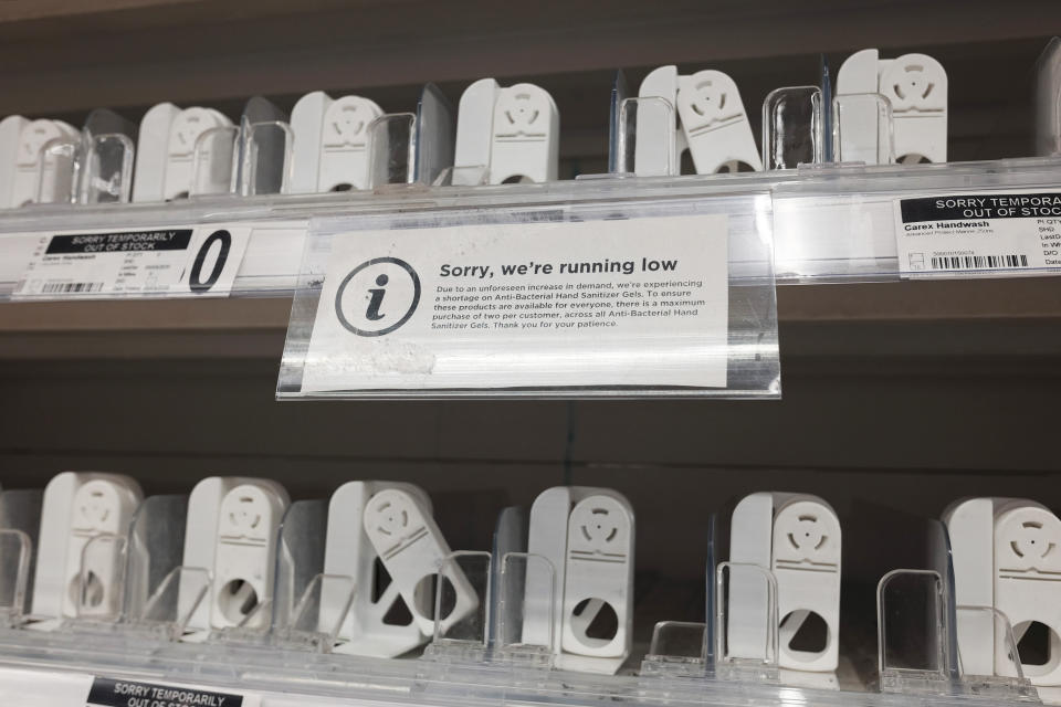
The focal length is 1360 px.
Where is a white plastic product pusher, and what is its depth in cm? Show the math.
Position in the image: (796, 578)
Edge pixels: (780, 494), (789, 668)
Size in pixels = √((789 - 780)² + (668 - 494)²) = 174 px
Physical size ≈ 8.6 cm
Depth = focal length · physical size / size in pixels = 1360 · 8.6 / 174 = 67.2 cm
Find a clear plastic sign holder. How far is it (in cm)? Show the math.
Position in the image: (529, 214)
Edge pixels: (295, 303), (768, 276)
Size in pixels = √((768 - 295)² + (303 - 276)²) = 474 px
Physical size ≈ 20.8 cm
Depth = focal length · physical size / size in pixels = 1360 · 20.8 / 474 = 59.7 cm
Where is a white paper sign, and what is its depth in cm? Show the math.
Position in the image: (524, 307)
Edge pixels: (315, 320), (726, 294)
Size in pixels = √((726 - 315)² + (320 - 294)²) = 412 px
Physical size ≈ 17.5 cm
Depth = focal length · physical size / size in pixels = 1360 · 17.5 / 412 = 57.8 cm
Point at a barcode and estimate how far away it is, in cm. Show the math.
Position in the image: (978, 262)
Edge pixels: (932, 263), (1027, 261)
Size in pixels = √((1027 - 932)² + (263 - 261)²) = 95 px
Physical size ≈ 4.2 cm
Depth = focal length · physical size / size in pixels = 1360 · 4.2 / 95 = 60.1 cm
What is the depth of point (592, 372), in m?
0.549
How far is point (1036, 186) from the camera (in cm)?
62.1
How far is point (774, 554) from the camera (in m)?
0.678
